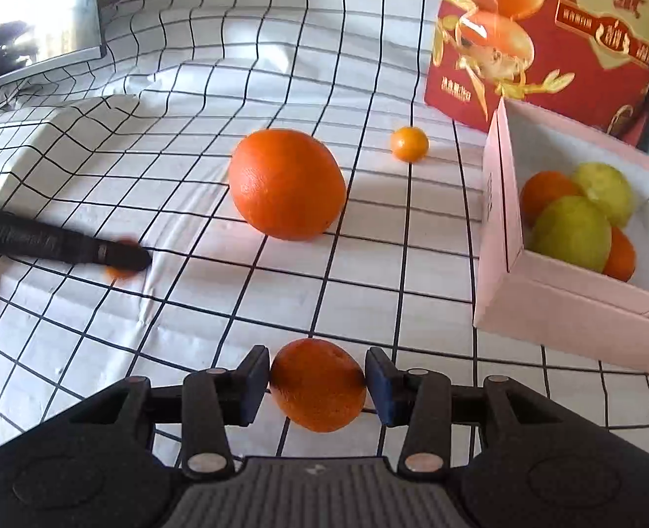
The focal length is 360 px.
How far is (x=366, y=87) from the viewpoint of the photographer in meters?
0.387

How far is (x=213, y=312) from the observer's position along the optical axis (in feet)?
0.704

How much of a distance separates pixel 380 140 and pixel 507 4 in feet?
0.636

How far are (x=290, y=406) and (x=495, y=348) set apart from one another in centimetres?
13.5

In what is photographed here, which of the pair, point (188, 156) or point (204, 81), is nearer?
point (188, 156)

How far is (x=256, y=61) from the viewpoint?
375mm

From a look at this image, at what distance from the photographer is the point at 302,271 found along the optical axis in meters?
0.236

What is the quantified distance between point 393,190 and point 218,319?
0.169m

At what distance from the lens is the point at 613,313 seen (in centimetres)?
15.4

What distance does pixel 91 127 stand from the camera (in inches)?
13.63

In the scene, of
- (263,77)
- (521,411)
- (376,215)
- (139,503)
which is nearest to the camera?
(139,503)

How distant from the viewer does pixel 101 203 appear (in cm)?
28.3

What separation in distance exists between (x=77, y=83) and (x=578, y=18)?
66.3 centimetres

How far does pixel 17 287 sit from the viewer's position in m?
0.221

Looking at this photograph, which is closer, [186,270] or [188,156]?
[186,270]

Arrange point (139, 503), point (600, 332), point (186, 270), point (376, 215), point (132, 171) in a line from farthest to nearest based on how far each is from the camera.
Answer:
1. point (132, 171)
2. point (376, 215)
3. point (186, 270)
4. point (600, 332)
5. point (139, 503)

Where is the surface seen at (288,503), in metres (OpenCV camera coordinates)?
(-0.005, 0.036, 0.047)

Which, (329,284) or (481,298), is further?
(329,284)

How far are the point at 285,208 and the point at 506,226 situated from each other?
0.128 m

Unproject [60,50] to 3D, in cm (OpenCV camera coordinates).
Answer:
(-33.1, -27.1, 31.6)

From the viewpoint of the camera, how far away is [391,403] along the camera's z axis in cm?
9.4

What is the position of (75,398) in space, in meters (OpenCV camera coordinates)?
(-0.148, 0.080, 0.171)

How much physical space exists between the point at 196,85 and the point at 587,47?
1.387 feet
